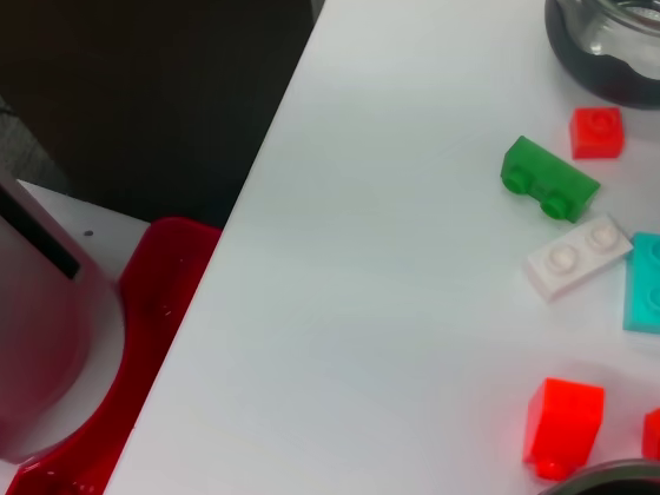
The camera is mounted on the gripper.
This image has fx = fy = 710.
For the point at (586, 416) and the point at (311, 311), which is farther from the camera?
point at (311, 311)
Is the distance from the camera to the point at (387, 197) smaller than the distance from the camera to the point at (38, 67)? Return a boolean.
True
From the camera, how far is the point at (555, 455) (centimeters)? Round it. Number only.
20
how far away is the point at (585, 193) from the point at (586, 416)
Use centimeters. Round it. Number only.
8
